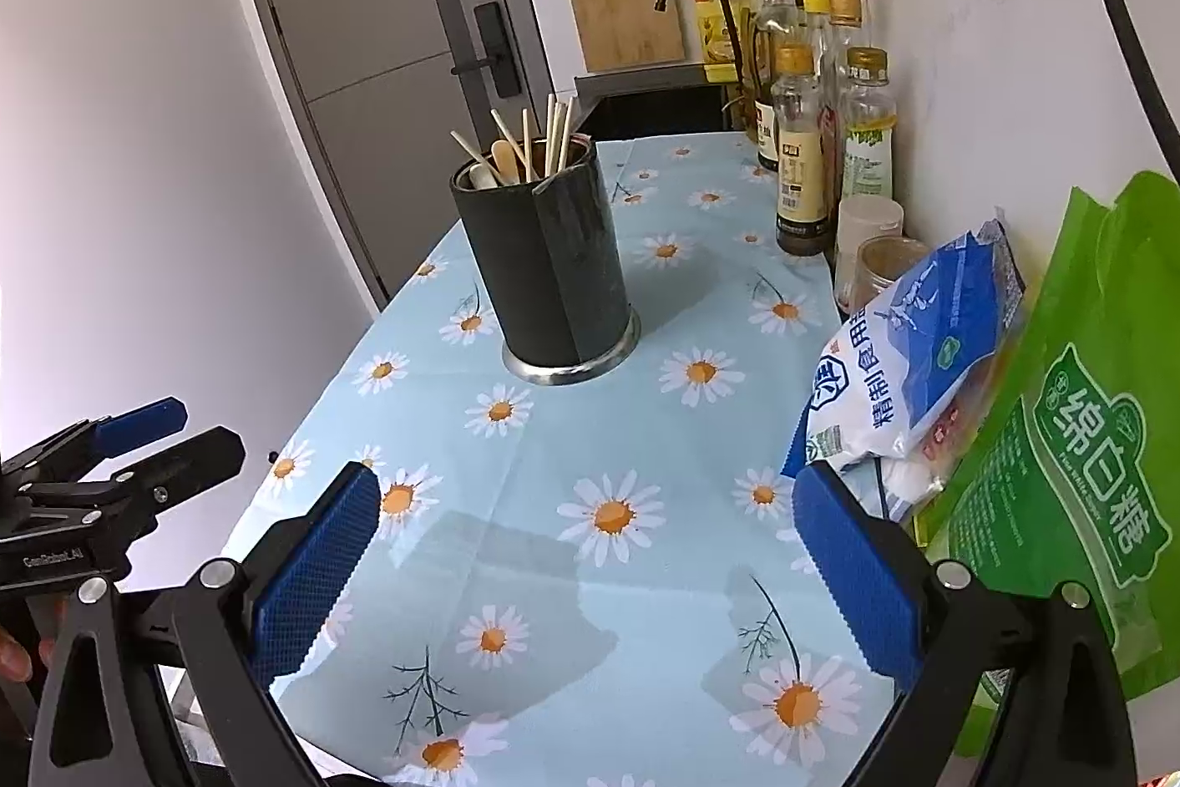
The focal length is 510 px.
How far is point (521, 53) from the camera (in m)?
1.235
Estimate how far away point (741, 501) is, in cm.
28.0
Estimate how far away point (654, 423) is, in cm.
34.6
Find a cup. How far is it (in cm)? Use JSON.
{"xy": [544, 237], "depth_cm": 33.0}
